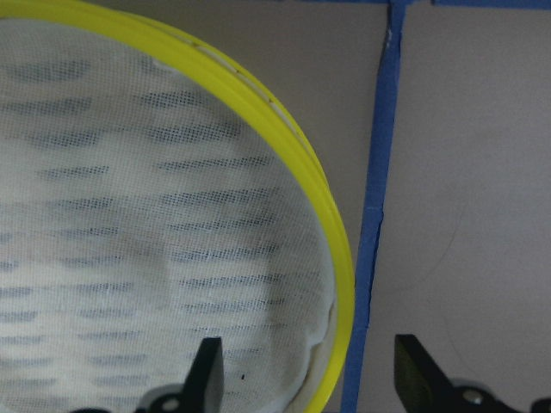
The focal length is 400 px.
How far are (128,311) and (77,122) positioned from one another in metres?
0.091

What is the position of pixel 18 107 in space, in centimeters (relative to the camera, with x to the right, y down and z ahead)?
(-10.5, -3.9, 15.8)

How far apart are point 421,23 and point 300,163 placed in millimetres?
93

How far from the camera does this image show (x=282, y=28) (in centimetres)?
17.2

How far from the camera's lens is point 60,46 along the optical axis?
149 mm

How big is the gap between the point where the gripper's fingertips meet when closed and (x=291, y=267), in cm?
3.7

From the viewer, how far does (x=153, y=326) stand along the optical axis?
194mm

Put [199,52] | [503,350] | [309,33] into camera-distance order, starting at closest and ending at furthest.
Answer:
[199,52]
[309,33]
[503,350]

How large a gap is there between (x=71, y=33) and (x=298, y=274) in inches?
5.16

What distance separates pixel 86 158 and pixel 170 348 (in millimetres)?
100

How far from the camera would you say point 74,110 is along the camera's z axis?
0.159 meters

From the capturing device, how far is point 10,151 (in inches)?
6.50

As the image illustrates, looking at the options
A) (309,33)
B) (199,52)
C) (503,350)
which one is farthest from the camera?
(503,350)

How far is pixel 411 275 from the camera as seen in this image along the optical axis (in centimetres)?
21.3

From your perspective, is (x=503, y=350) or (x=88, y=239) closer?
(x=88, y=239)

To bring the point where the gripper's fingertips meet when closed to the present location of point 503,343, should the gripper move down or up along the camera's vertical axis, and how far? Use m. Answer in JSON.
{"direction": "down", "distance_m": 0.020}

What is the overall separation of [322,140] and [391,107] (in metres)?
0.035

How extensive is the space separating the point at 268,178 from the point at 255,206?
15 mm

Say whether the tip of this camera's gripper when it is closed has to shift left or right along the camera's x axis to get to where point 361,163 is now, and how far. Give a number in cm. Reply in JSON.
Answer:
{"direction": "right", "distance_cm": 2.8}

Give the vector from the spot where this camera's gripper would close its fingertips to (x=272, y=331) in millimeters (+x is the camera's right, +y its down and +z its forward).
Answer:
(-15, 2, 32)

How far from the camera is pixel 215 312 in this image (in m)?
0.190

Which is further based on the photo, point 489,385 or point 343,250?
point 489,385

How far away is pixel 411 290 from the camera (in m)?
0.216

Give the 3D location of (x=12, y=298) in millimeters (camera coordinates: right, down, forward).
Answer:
(-128, 45, 189)

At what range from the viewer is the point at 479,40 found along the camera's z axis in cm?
17.2

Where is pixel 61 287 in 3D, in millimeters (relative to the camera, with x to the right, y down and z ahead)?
(-104, 40, 188)

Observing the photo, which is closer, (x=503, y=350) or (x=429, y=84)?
(x=429, y=84)
